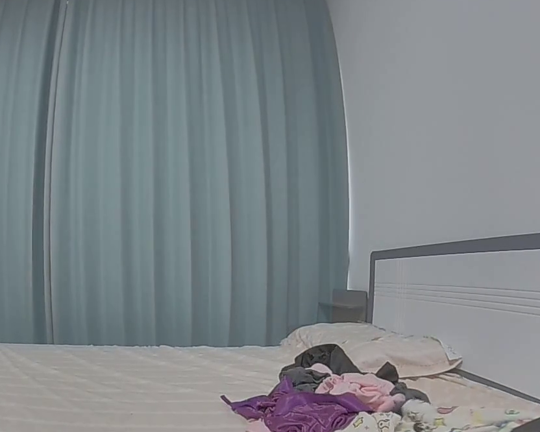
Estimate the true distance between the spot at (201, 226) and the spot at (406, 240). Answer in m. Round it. 1.0 m
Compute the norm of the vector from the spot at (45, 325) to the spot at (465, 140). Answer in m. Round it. 2.1 m
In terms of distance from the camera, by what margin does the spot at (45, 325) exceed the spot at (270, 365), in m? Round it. 0.4 m
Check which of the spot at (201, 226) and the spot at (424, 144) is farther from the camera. The spot at (201, 226)
